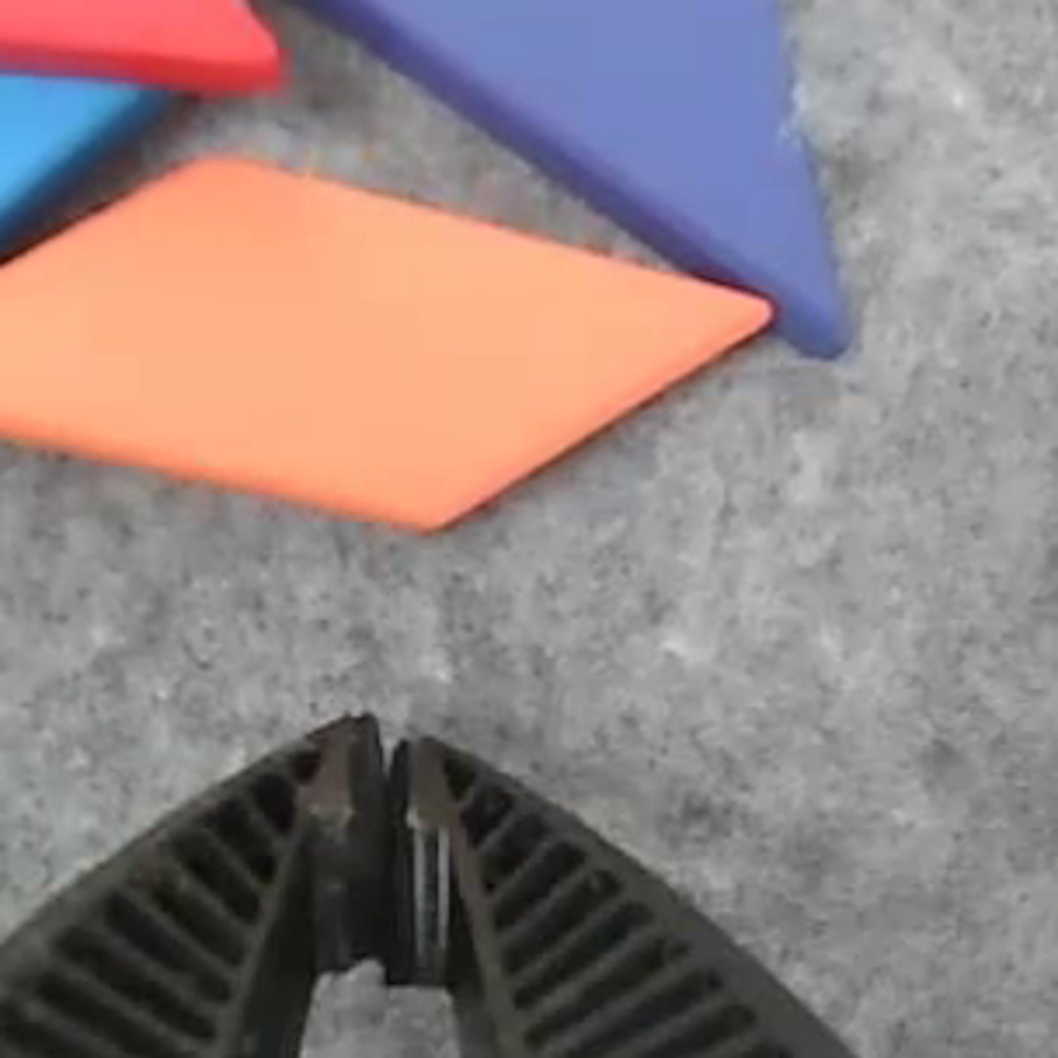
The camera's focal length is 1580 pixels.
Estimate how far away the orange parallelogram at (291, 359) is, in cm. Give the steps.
Actual span ≈ 2.6 cm
Opposite edges: (262, 493), (332, 180)
Span in the image = √((332 − 262)² + (493 − 180)²) = 321 px
Depth = focal length × actual span ÷ span in the image = 1580 × 2.6 ÷ 321 = 12.8 cm
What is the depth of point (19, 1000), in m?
0.09
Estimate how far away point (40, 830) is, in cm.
13.2
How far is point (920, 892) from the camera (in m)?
0.14
